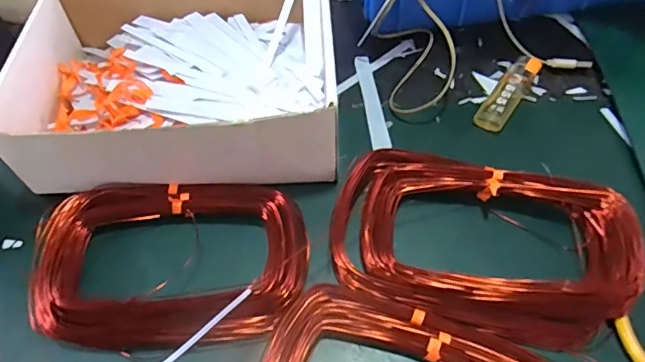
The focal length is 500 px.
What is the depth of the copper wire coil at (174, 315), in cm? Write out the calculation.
Opposite edges: (32, 268), (308, 266)
Real size ≈ 18.9 cm
Size in pixels = √((308 - 32)² + (268 - 266)²) = 276 px
Depth = focal length · real size / size in pixels = 500 · 18.9 / 276 = 34.2 cm
